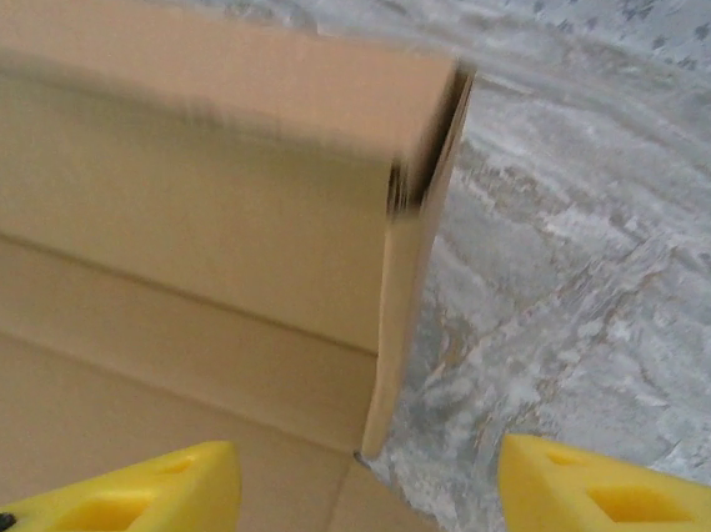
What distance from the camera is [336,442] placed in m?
0.219

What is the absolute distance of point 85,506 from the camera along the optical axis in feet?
0.229

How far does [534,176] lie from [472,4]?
0.779 ft

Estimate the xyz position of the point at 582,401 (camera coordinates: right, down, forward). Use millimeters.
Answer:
(111, 66, 234)

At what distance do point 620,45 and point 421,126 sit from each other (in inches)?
17.42

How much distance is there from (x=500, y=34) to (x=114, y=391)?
1.369 feet

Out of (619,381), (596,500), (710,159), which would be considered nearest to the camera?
(596,500)

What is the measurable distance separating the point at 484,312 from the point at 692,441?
114 mm

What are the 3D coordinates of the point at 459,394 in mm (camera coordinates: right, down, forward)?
(50, 62, 235)

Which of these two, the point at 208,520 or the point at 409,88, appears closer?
the point at 208,520

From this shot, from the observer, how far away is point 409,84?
0.107 metres

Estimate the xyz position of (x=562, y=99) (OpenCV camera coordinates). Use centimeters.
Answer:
(16.4, -13.2, 38.3)

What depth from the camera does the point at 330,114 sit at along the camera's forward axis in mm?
97

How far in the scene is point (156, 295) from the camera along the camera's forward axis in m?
0.262

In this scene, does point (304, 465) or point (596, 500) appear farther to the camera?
point (304, 465)

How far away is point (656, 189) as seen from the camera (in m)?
0.325

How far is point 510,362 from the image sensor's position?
24.6 cm

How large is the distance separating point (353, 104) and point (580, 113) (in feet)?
1.096

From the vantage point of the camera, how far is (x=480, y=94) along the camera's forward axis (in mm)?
382

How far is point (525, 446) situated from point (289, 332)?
0.593 feet

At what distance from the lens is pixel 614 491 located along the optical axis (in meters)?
0.070

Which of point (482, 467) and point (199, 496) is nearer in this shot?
point (199, 496)

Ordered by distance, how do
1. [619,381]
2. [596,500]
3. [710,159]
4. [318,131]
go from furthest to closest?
1. [710,159]
2. [619,381]
3. [318,131]
4. [596,500]
